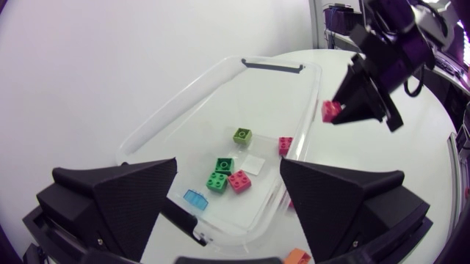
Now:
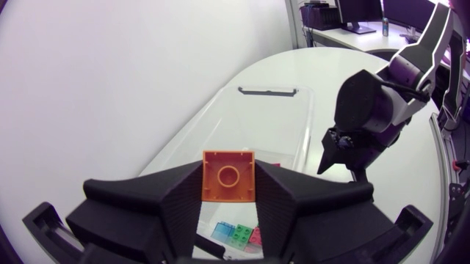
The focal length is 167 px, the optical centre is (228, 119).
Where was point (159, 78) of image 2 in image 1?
[166, 51]
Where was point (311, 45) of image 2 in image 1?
[332, 48]
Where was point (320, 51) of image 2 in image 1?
[340, 53]
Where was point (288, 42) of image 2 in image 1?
[309, 44]
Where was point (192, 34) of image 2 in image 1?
[206, 14]
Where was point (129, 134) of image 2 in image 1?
[125, 104]
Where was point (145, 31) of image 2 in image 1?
[157, 3]
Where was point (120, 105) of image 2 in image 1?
[120, 72]
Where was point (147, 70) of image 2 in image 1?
[154, 42]
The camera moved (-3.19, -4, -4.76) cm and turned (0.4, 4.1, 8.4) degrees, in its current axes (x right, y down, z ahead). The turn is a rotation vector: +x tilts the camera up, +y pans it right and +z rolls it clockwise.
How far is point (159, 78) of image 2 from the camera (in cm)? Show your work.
Same point in image 1: (166, 51)
Lens distortion: too large to triangulate
Depth ~ 49.1 cm
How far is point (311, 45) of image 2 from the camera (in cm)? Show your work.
Same point in image 1: (332, 48)
Lens distortion: too large to triangulate
Depth ~ 125.7 cm
